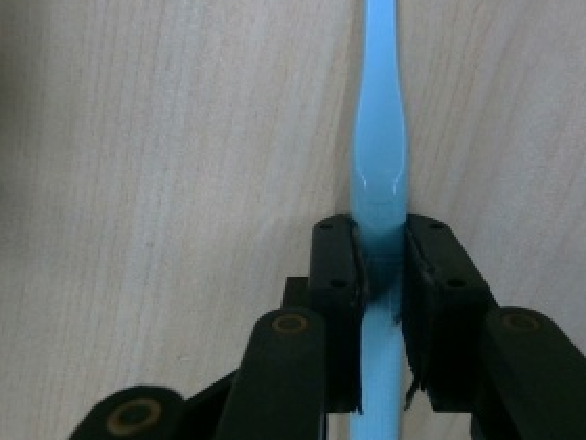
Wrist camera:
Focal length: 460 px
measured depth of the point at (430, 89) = 0.096 m
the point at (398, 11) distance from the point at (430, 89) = 0.017 m
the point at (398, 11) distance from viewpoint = 0.093 m
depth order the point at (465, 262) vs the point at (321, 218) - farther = The point at (321, 218)
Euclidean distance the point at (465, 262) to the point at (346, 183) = 0.035 m
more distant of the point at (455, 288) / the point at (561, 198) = The point at (561, 198)
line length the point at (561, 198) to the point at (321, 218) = 0.056 m
